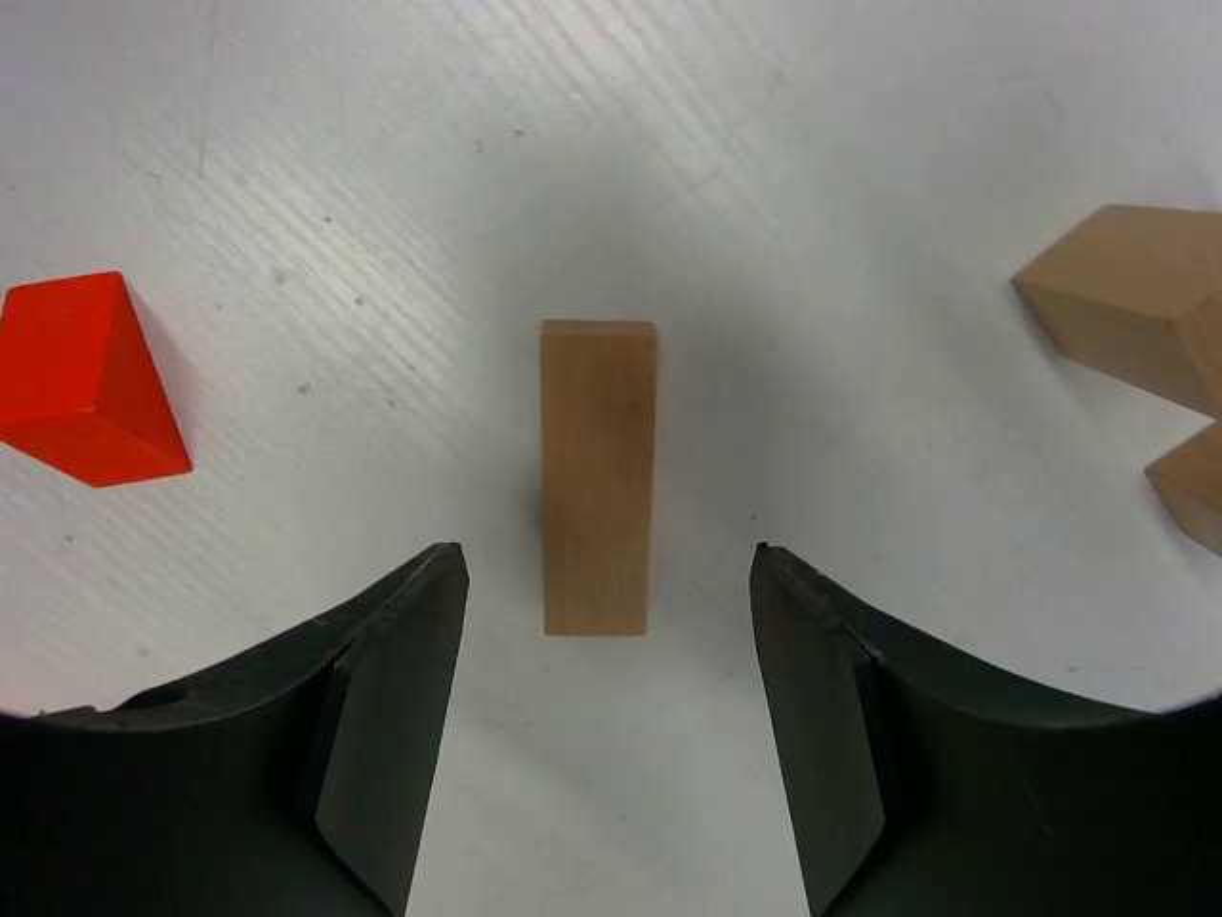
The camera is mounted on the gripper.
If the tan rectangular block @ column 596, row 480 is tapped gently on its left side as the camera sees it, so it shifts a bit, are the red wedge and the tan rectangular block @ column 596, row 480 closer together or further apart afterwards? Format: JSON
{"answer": "further apart"}
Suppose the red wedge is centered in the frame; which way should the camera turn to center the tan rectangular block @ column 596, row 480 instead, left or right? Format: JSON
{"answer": "right"}
